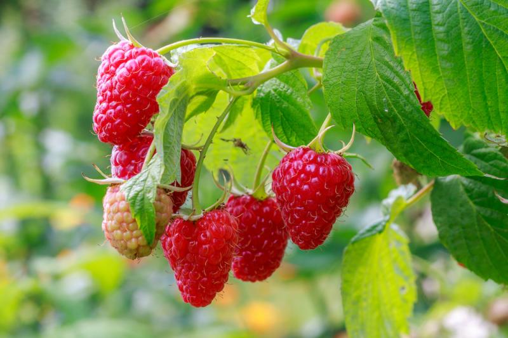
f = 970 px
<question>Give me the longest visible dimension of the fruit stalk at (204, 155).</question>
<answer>Somewhere around 30 millimetres.</answer>
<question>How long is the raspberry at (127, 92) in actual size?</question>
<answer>It's about 24 millimetres long.</answer>
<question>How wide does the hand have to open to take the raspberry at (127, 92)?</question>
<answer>I'd estimate 15 millimetres.</answer>
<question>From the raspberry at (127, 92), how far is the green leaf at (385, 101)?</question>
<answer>My estimate is 61 millimetres.</answer>
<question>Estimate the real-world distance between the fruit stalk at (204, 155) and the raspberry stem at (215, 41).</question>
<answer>My estimate is 29 millimetres.</answer>
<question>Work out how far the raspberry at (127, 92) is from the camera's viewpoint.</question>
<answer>Estimated at 230 millimetres.</answer>
